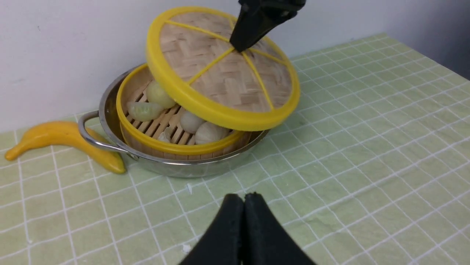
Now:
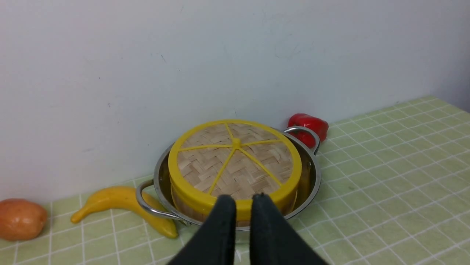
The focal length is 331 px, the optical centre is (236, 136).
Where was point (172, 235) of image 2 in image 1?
[120, 170]
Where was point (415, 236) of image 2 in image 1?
[358, 166]
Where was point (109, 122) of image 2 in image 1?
[41, 49]
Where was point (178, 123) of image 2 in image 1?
[122, 53]
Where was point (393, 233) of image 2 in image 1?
[339, 163]
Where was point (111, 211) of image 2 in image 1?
[51, 147]
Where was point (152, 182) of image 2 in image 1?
[96, 114]
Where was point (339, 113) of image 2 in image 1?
[295, 48]
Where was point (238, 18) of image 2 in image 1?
out of view
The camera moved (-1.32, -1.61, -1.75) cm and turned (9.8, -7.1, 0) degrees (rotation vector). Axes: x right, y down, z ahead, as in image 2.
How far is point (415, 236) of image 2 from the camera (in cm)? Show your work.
In image 1: (358, 166)
Lens distortion: small
Corrected for the turn = (358, 166) rotated by (-9.8, 7.1, 0) degrees = (412, 228)
Parallax in y = 228 - 236 = -8 px, too small to triangulate
Depth ~ 52.5 cm
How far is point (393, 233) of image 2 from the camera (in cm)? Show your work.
In image 1: (339, 163)
Lens distortion: small
Corrected for the turn = (339, 163) rotated by (-9.8, 7.1, 0) degrees = (390, 224)
Parallax in y = 224 - 233 = -9 px, too small to triangulate
Depth ~ 53.2 cm
